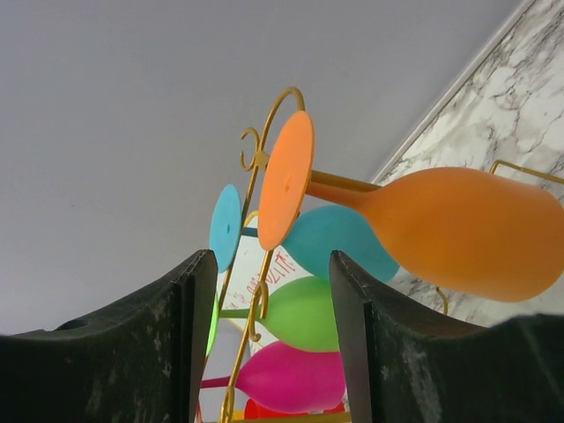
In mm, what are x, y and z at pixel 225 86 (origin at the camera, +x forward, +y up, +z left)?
(464, 171, 80)

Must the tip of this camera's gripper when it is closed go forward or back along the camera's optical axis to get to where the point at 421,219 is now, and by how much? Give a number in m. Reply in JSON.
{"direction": "forward", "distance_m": 0.041}

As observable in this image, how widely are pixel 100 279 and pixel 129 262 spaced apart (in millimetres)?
88

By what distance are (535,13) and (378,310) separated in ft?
1.722

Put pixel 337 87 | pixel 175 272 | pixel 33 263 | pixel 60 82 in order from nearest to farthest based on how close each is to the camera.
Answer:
pixel 175 272 < pixel 60 82 < pixel 337 87 < pixel 33 263

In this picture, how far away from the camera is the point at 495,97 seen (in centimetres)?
45.5

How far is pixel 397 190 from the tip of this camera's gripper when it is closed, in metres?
0.092

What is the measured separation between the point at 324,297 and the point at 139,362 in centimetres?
28.1

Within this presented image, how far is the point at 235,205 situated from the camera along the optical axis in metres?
0.278

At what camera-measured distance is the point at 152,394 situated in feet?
0.256

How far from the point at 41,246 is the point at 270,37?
0.532 m

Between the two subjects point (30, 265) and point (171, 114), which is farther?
point (30, 265)

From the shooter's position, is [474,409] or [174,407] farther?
[174,407]

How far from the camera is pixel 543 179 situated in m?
0.385

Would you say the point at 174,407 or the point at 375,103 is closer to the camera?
the point at 174,407

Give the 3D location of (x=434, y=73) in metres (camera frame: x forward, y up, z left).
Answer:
(0.512, 0.210, -0.223)

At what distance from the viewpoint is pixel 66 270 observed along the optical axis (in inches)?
26.60

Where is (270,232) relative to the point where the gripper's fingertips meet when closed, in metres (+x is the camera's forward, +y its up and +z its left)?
(0.035, 0.010, 0.001)

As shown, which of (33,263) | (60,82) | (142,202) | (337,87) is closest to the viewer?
(60,82)

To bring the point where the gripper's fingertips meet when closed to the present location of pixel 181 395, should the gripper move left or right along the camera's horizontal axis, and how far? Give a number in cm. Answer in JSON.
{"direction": "left", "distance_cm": 2.4}

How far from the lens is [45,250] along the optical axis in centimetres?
62.1

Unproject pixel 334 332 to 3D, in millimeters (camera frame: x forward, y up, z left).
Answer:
(337, -116, -49)

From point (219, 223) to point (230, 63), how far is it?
0.242 metres

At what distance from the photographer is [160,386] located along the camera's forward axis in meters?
0.083

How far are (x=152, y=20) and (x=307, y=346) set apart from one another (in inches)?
15.52

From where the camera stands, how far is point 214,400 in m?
0.975

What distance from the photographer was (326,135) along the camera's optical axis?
1.843 ft
